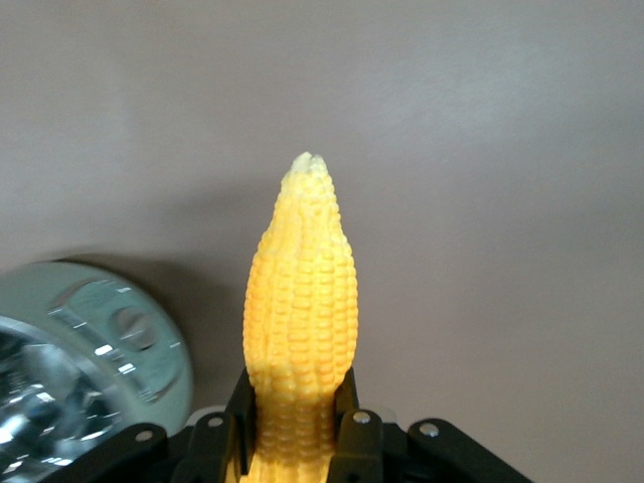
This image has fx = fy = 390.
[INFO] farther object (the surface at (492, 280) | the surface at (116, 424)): the surface at (492, 280)
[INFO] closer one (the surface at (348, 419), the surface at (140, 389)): the surface at (348, 419)
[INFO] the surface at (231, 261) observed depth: 40.2 cm
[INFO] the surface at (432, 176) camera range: 38.0 cm
